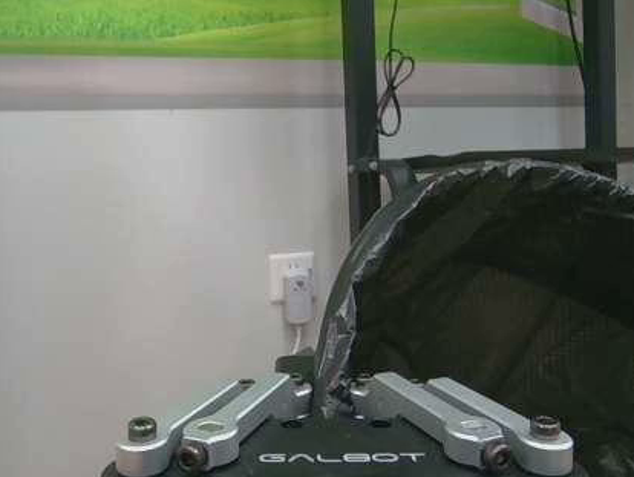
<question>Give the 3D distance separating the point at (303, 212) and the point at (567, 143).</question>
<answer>Looks like 23.9 in.</answer>
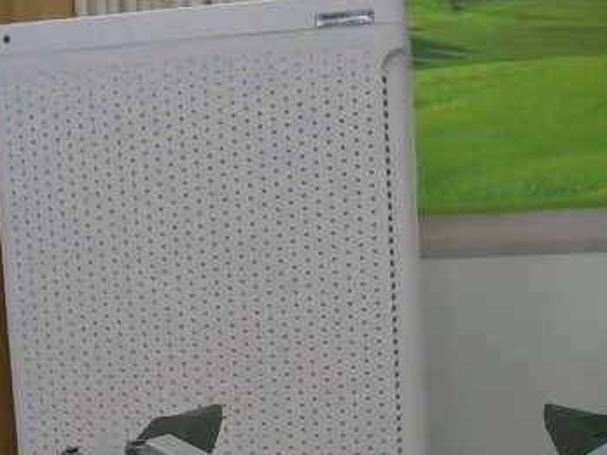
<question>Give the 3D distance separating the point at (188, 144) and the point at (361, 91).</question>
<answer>Looks like 9.1 in.</answer>
